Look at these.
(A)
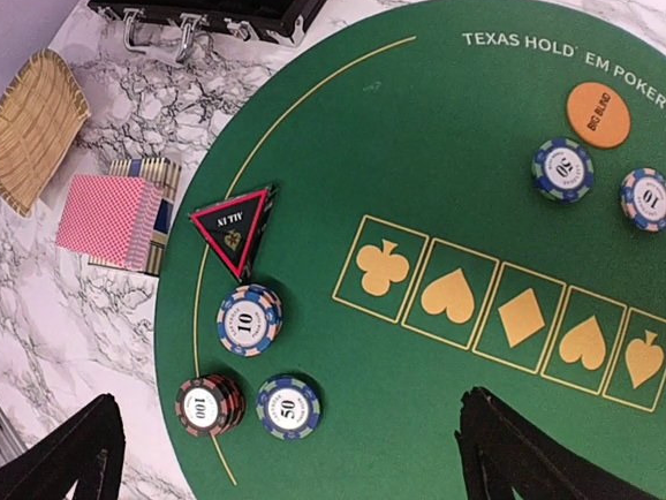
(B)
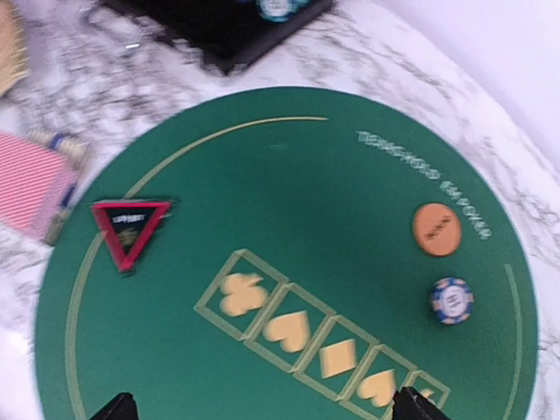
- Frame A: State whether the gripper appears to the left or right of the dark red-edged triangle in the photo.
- right
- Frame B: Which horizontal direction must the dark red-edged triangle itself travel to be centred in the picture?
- right
